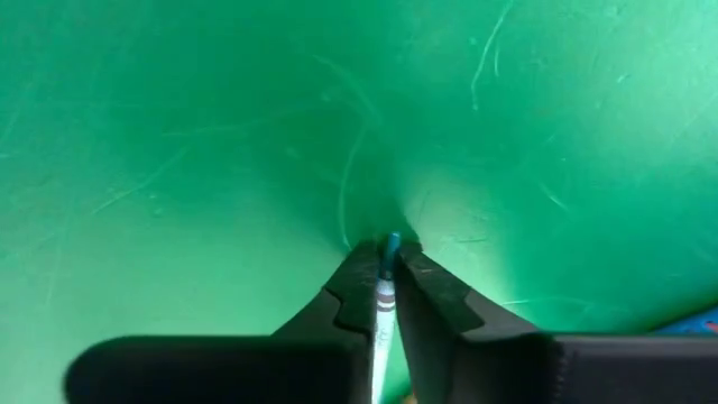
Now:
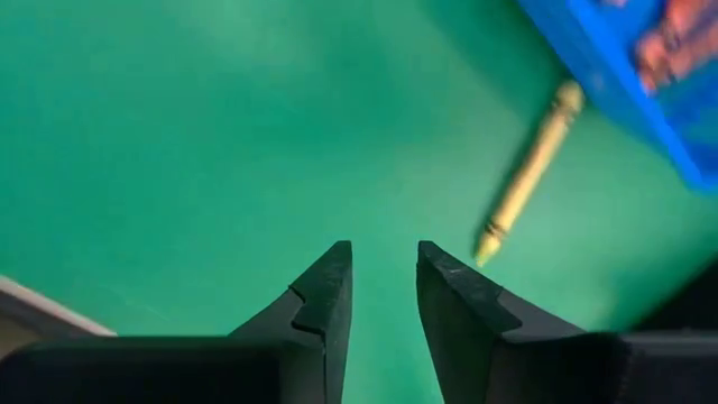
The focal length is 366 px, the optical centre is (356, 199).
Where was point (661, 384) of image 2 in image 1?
on the gripper
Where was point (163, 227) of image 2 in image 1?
out of view
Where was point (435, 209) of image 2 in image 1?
out of view
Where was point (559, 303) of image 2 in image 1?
out of view
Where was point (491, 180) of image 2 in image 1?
out of view
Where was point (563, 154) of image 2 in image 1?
out of view
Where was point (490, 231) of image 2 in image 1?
out of view
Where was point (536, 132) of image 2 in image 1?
out of view
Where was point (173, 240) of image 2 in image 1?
out of view
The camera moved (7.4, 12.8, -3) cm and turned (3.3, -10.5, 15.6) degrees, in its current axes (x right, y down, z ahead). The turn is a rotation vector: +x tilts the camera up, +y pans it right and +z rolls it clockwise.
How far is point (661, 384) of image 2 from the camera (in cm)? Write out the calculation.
In image 1: it moves with the camera, so can't triangulate
Depth by eye ≈ 3.6 cm
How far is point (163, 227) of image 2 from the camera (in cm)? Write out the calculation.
In image 1: out of view, so can't triangulate
Depth by eye ≈ 17.9 cm
